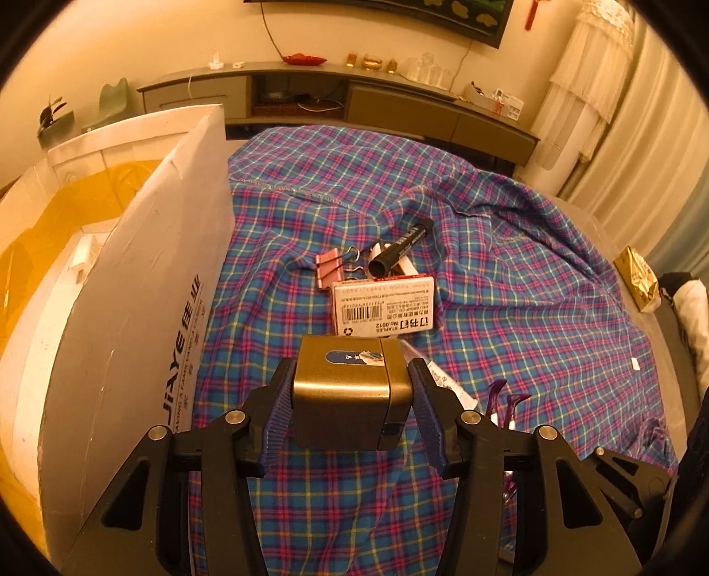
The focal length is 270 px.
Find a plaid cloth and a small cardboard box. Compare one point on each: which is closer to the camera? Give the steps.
Plaid cloth: at (530, 309), depth ≈ 23.1 cm
Small cardboard box: at (397, 305), depth ≈ 17.7 cm
Compare the depths: 17.7 < 23.1
Answer: small cardboard box
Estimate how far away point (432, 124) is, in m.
1.161
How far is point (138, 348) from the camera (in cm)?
8.0
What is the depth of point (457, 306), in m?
0.213
